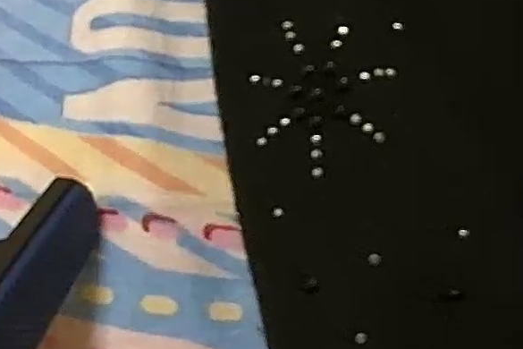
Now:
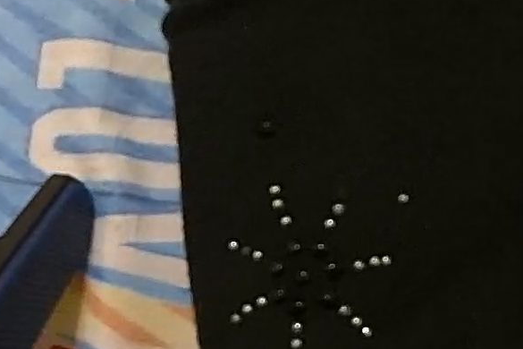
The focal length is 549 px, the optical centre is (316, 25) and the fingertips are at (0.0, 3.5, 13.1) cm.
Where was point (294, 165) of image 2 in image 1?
[305, 12]
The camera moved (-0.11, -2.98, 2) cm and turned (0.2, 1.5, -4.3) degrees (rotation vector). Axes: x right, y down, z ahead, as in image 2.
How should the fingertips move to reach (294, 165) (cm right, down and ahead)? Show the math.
In image 1: (305, 12)
Lens distortion: small
With the camera's turn undone = (305, 12) rotated by (-0.2, -1.5, 4.3) degrees = (292, 13)
Shift in y = 13 - 165 = -152 px
Pixels from centre = 13 - 25 = -12 px
Depth = (focal length × move down - pixels from centre × move ahead) / shift = (549 × (-2.98) - (-12) × 2) / (-152) = (-1636.02 - (-24)) / (-152) = -1612.02 / (-152) = 10.6 cm
Right of the camera = (x - centre x) × depth / focal length = (294 - 316) × 10.6 / 549 = -0.4 cm
Down from the camera = (y - centre y) × depth / focal length = (165 - 25) × 10.6 / 549 = 2.7 cm
From the fingertips = (right, down, depth) - fingertips = (-0.4, 2.7, 10.6) - (0.0, 3.5, 13.1) = (-0.4, -0.8, -2.5) cm
Between the fingers? maybe
